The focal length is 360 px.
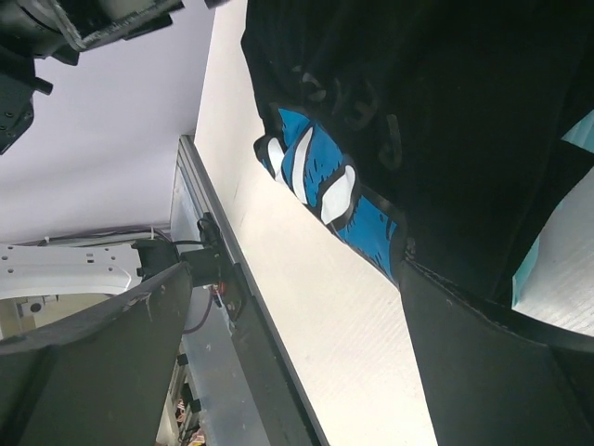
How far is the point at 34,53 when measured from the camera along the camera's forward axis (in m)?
0.279

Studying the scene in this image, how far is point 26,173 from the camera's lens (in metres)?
0.692

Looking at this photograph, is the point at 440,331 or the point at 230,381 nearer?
the point at 440,331

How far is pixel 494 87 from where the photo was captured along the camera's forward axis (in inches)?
6.00

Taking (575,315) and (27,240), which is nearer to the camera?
(575,315)

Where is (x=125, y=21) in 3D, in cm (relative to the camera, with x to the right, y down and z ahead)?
(-8.7, -10.5, 18.6)

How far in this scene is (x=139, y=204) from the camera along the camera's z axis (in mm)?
889

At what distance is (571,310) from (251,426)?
0.553 metres

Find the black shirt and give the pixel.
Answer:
[445, 121]

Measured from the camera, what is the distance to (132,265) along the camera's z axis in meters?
0.518

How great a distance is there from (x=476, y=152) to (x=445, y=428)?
112 mm

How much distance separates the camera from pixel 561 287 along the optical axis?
0.652 feet

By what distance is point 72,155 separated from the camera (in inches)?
28.06

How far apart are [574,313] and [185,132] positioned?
76.8 cm

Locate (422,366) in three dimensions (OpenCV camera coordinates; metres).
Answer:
(0.044, 0.049, 0.124)

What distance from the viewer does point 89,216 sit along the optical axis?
83.8 cm

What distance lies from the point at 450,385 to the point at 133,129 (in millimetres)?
774

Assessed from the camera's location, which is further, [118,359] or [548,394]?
[118,359]
